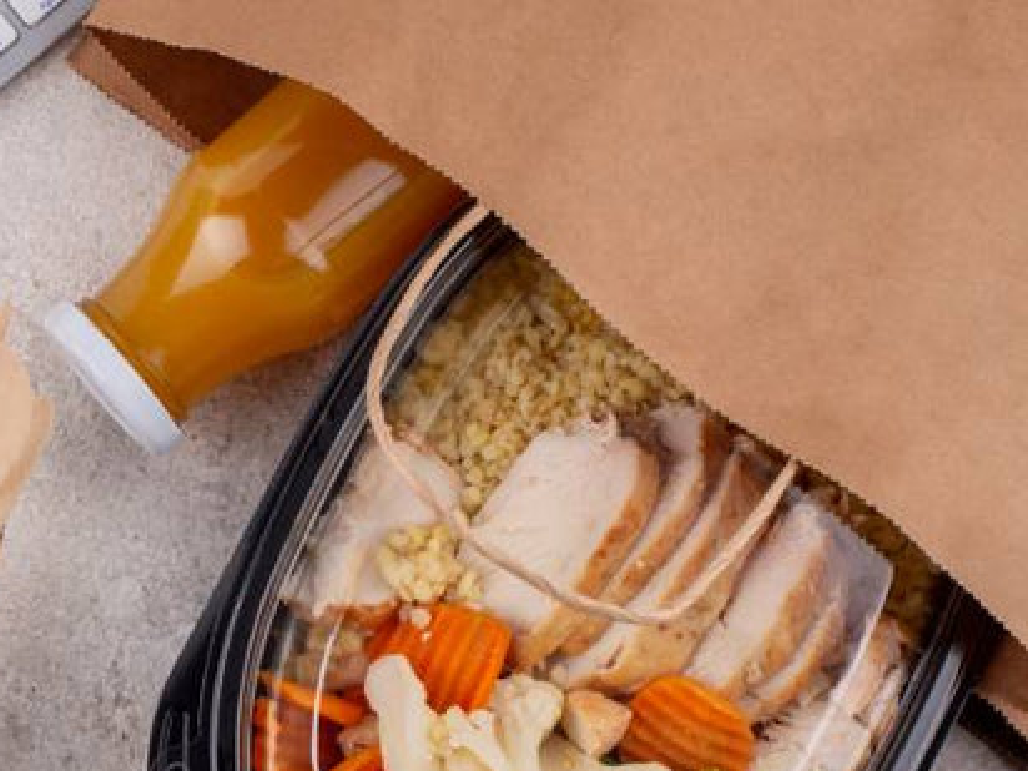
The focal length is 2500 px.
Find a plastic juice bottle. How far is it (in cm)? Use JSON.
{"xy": [253, 260], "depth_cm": 59.9}
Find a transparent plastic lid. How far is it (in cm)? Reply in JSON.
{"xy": [580, 644], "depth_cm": 57.6}
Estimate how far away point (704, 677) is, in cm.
57.4
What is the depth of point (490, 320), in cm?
58.9
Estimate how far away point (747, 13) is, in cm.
53.9
